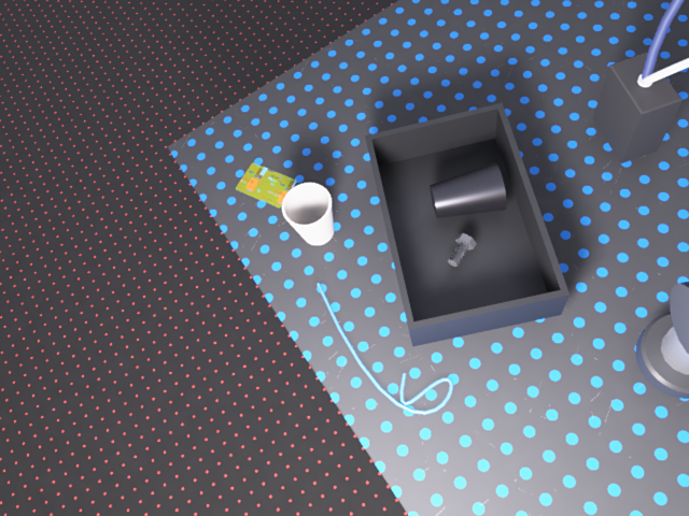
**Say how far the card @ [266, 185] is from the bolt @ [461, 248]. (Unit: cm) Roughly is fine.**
33

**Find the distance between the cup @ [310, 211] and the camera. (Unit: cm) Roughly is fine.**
95

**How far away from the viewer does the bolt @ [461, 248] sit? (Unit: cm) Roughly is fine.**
88

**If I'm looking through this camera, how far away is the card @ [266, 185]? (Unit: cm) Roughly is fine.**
100

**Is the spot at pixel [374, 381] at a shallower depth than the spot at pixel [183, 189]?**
Yep

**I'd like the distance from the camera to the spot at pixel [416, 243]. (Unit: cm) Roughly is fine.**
91

